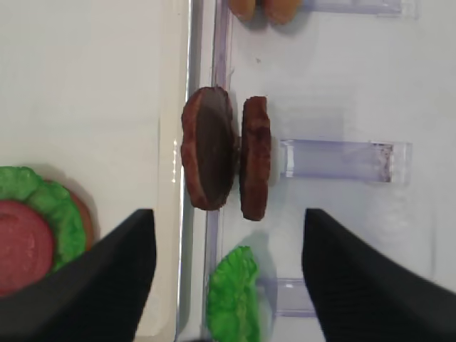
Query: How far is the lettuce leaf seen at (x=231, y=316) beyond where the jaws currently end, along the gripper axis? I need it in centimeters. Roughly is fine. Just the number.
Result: 13
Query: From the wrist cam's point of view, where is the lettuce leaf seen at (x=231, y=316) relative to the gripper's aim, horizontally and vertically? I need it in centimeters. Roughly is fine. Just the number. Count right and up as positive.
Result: [0, -17]
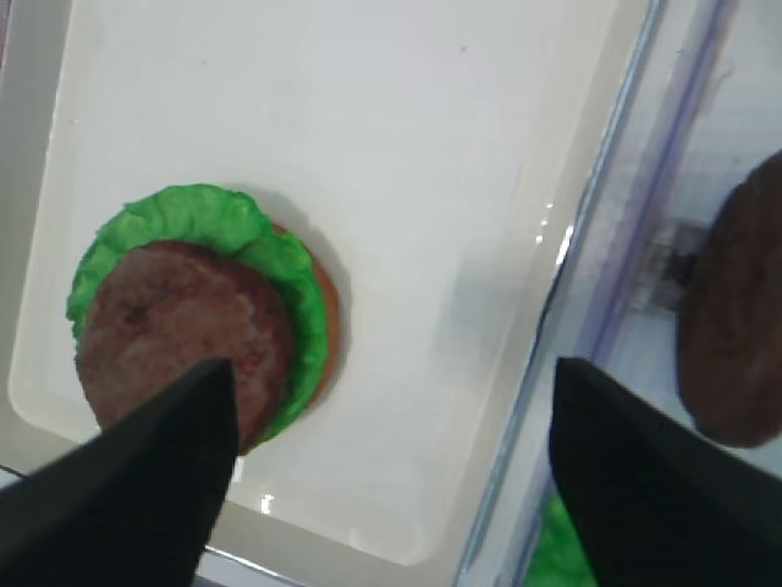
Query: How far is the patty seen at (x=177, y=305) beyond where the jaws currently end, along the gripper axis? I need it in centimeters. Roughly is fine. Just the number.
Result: 11
